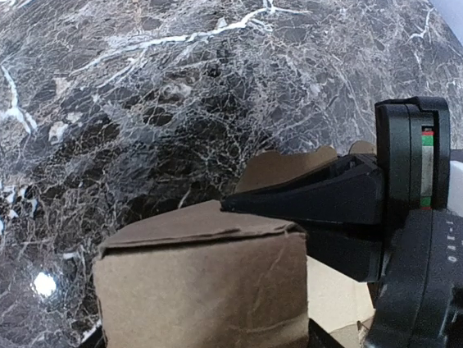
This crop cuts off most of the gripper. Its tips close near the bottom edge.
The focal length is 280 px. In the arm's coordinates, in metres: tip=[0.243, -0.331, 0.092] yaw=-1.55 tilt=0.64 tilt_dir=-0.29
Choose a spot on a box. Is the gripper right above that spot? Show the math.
Box: at (205, 309)
Where the gripper would land: (212, 335)
Error right in the picture ≈ -0.008 m
Error up in the picture ≈ 0.017 m
Picture right, in the arm's axes = (cos(yaw), sin(yaw)) = (cos(-1.55), sin(-1.55)) = (0.021, -1.000)
Picture up, in the arm's axes = (-sin(yaw), cos(yaw)) = (1.000, 0.021)
Move = error right × picture right + error up × picture up = -0.008 × (0.021, -1.000) + 0.017 × (1.000, 0.021) = (0.017, 0.008) m
Target = tip + move = (0.243, -0.331) + (0.017, 0.008) = (0.260, -0.323) m
Distance to move = √(0.017² + 0.008²) = 0.019 m
Lined up (within 0.02 m)? 0.019 < 0.02, so yes
